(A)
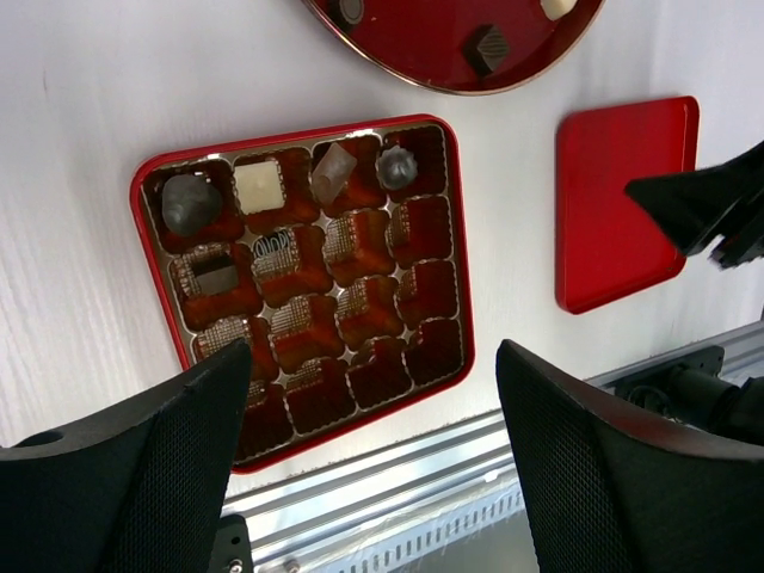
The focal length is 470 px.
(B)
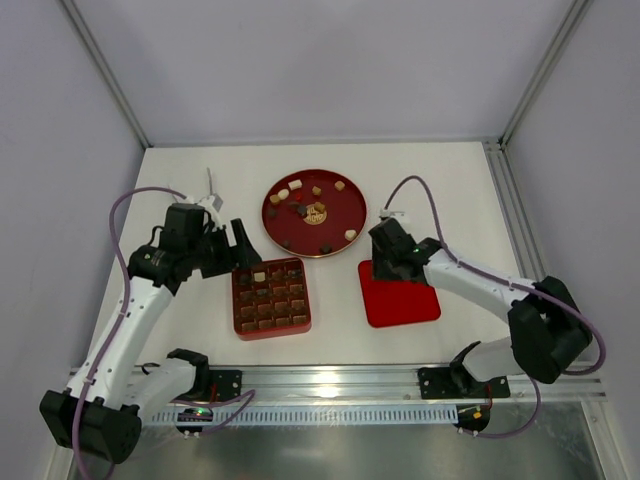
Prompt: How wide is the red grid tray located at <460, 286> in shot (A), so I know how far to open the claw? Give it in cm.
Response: 18.5 cm

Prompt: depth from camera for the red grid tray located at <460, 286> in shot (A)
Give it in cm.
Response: 31.9 cm

